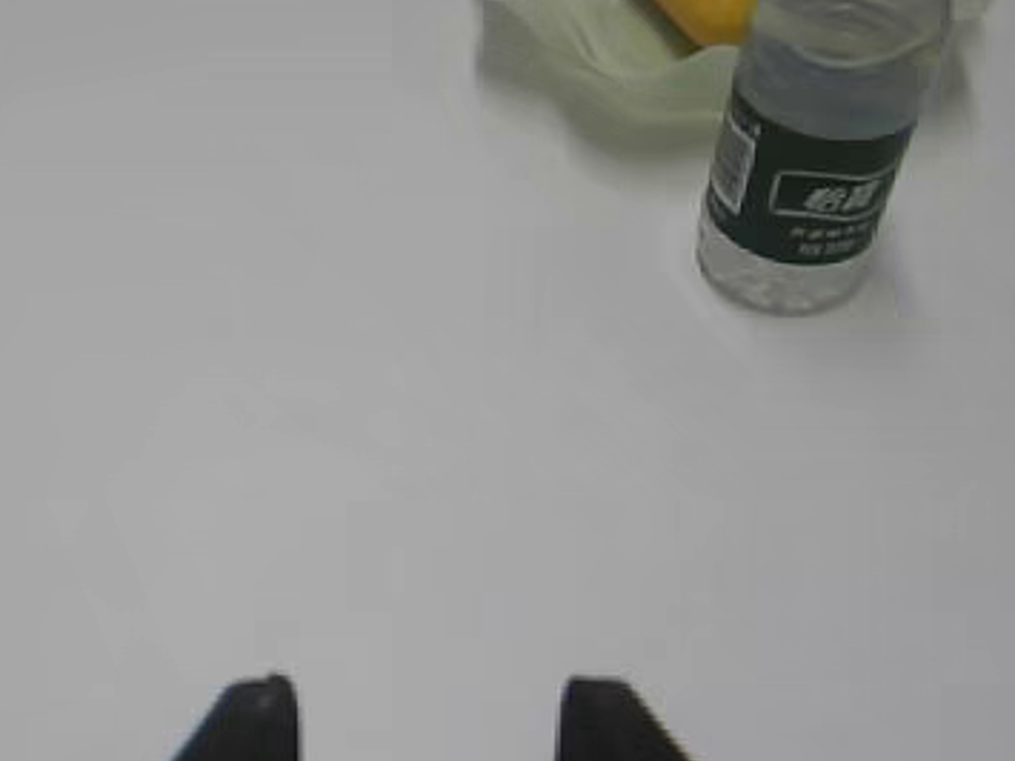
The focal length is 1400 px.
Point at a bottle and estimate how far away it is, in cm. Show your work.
Position in the image: (853, 12)
Endpoints: (757, 10), (937, 67)
Apparent span = sqrt((937 - 757)^2 + (67 - 10)^2) = 189 px
Real span ≈ 5.4 cm
Depth = focal length * real span / apparent span = 1400 * 5.4 / 189 = 40.0 cm
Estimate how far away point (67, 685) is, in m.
0.382
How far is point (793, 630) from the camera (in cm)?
39.4
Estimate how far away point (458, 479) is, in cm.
43.0
